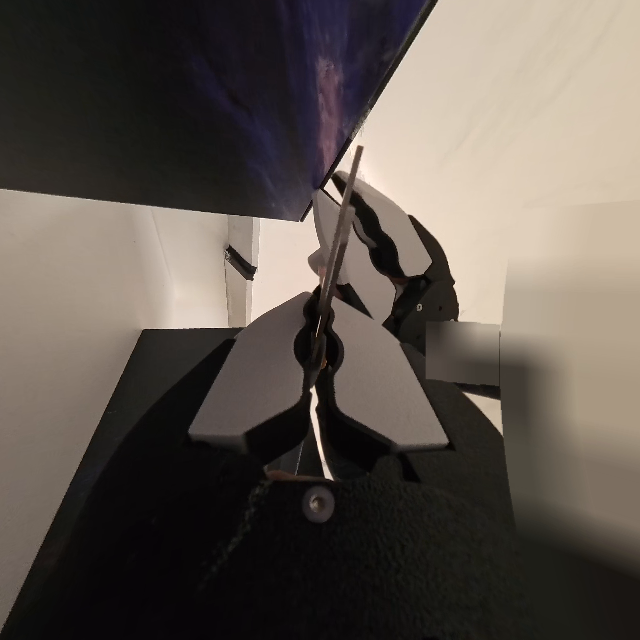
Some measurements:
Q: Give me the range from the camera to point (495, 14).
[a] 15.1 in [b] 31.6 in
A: [a] 15.1 in
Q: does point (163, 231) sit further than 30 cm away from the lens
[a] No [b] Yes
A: [b] Yes
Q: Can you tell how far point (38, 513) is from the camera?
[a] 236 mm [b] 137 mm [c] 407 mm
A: [a] 236 mm
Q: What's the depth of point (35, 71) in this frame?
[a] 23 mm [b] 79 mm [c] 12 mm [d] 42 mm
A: [b] 79 mm
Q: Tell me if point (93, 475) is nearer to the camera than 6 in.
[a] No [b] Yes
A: [a] No
